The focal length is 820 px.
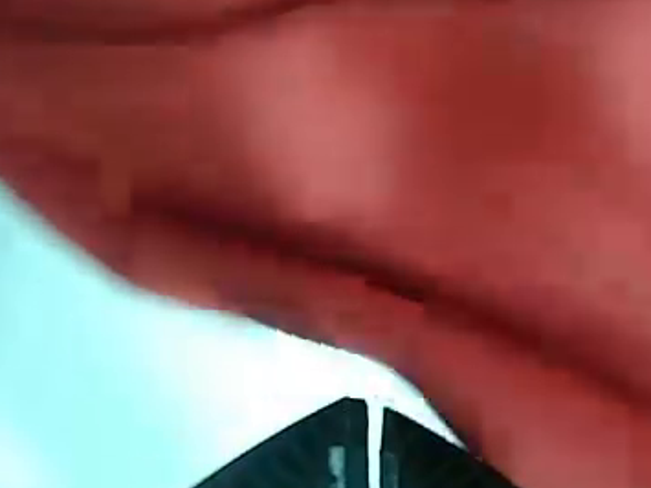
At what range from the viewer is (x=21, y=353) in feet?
0.69

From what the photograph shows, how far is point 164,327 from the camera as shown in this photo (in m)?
0.19

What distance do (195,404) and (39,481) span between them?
0.225ft

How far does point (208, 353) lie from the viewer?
0.19 metres

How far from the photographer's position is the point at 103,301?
192mm

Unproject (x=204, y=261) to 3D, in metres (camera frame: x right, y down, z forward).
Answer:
(-0.024, 0.004, 0.169)

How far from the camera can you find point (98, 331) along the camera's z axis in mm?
199

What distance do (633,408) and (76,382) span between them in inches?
5.30

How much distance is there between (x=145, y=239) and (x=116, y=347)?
4.2cm

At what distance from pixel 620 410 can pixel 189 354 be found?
0.322 feet

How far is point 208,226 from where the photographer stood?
168 millimetres

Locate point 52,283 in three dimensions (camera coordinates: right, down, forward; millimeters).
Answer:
(-61, 9, 193)

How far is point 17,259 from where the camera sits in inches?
7.53

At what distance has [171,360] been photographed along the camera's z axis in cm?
19.8

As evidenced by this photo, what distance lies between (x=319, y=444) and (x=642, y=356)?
0.08 meters

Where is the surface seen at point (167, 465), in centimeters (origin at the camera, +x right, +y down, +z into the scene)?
(-4.2, 5.9, 22.4)

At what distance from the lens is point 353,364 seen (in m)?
0.18
